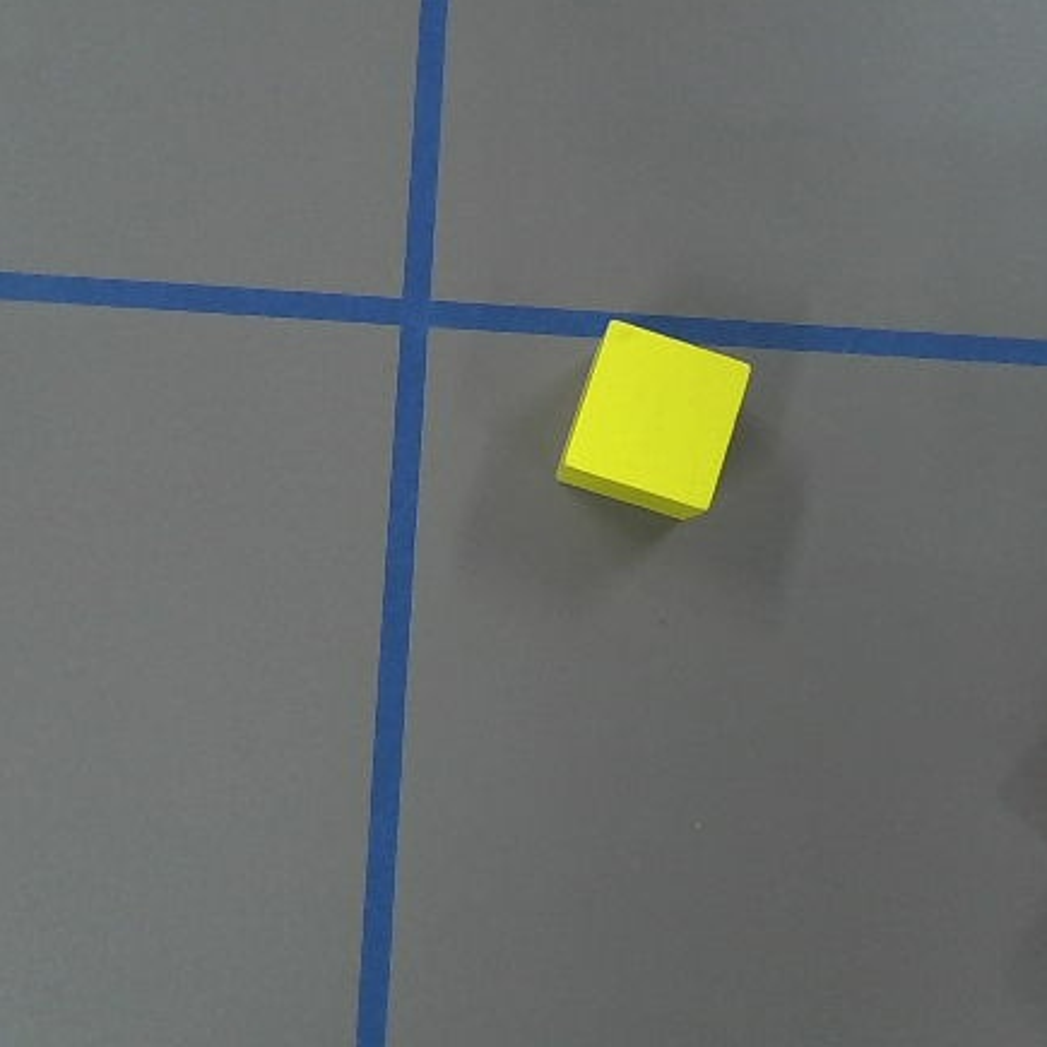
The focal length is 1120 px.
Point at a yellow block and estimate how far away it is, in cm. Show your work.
Location: (660, 403)
Opposite edges: (583, 399), (727, 445)
Apparent span = √((727 − 583)² + (445 − 399)²) = 151 px
Physical span ≈ 4.9 cm
Distance from the camera = focal length × physical span ÷ apparent span = 1120 × 4.9 ÷ 151 = 36.3 cm
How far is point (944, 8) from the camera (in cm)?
43.1
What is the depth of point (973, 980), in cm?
40.2
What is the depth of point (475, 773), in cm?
39.4
